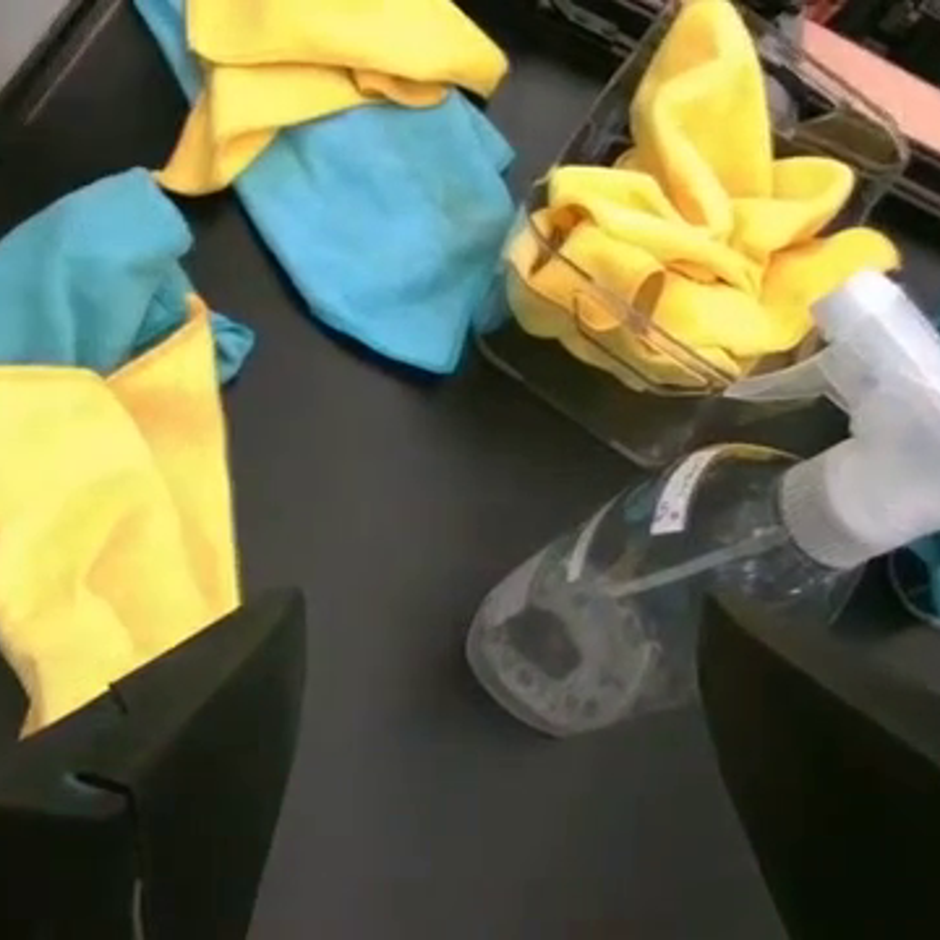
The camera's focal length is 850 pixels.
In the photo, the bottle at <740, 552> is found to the right of the gripper.
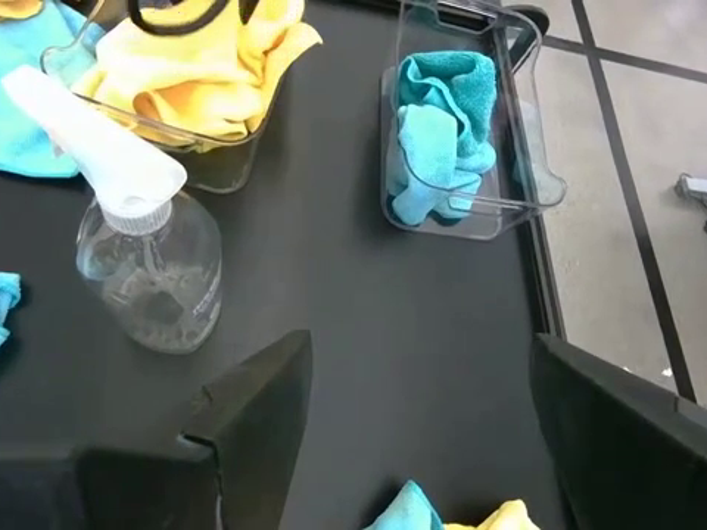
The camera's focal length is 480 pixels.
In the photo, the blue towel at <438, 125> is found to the right of the gripper.
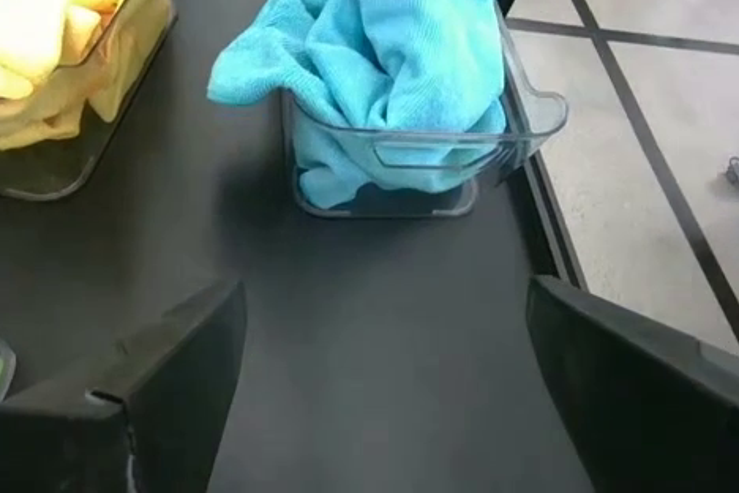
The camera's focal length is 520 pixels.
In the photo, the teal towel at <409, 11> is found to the right of the gripper.
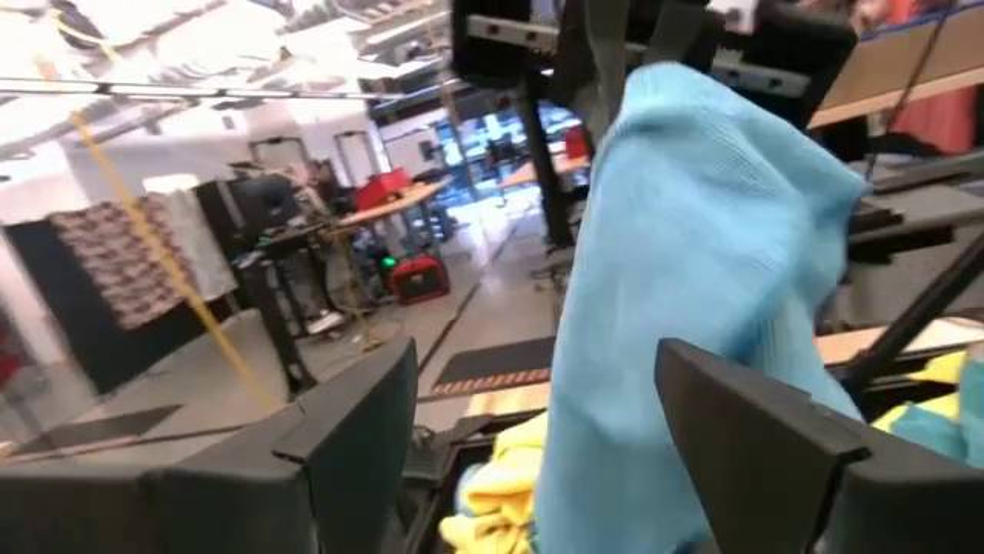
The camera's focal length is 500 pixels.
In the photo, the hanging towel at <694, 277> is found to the right of the gripper.
